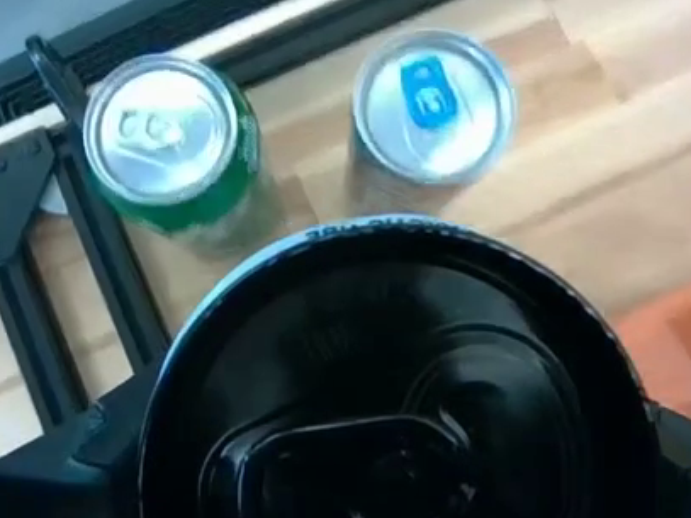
Q: Which is nearer to us in this shot, the spot at (204,382) or the spot at (486,77)?
A: The spot at (204,382)
Q: Tell me whether the spot at (117,138) is closer to the camera than the spot at (51,72). Answer yes or no.
A: Yes
Q: depth of the spot at (38,330)
I need it in mm. Roughly is fine. Don't use digits.
A: Two hundred seventy-eight millimetres
Q: Camera distance of the spot at (134,406) (mm)? Roughly is fine. Don't use digits.
A: Seventy-three millimetres
Q: Calculate the distance from the spot at (51,72) to the spot at (38,330). I need it in mm. Roughly is fine. Don't use digits.
A: One hundred thirty-five millimetres
